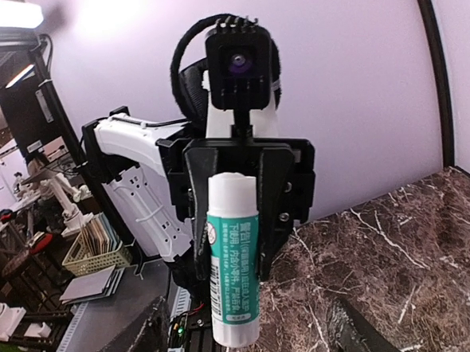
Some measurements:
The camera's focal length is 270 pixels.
Q1. How far to the side of the end effector does the glue stick at [233, 214] lie?
A1. Left 0.7 centimetres

Q2. Please tell me how far I should go up or down in the tool frame to center on the glue stick at [233, 214].
Options: down 2.3 centimetres | up 2.3 centimetres
A2. up 2.3 centimetres

Q3. Along the approach direction, how far must the gripper still advance to reach the glue stick at [233, 214]?
Options: 3.1 centimetres | 1.6 centimetres | 5.9 centimetres
A3. 3.1 centimetres

